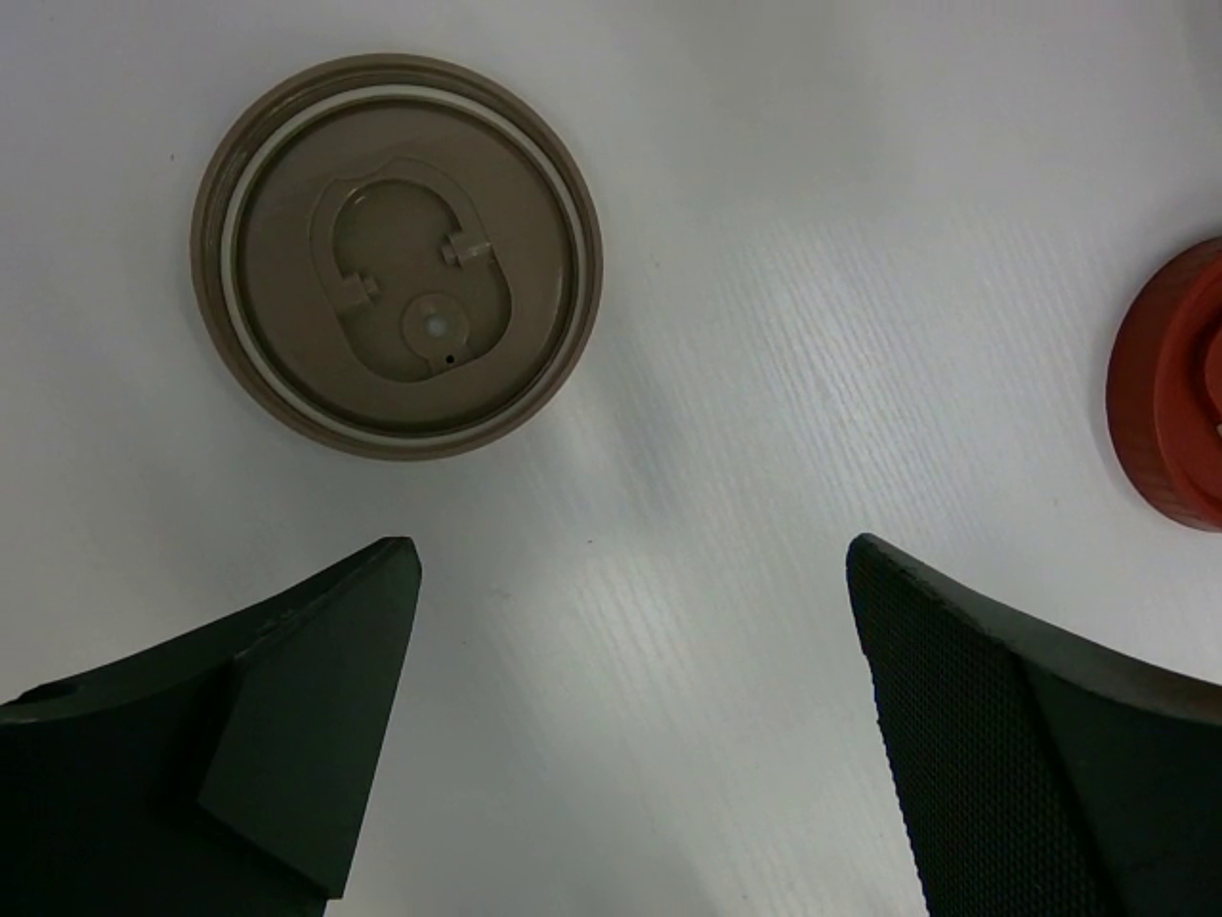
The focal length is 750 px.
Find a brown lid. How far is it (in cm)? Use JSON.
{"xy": [396, 249], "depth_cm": 22.7}
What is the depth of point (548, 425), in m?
0.244
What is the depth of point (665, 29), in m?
0.237
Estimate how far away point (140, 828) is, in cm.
6.8
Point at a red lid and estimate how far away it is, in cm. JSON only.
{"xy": [1165, 373], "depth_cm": 26.5}
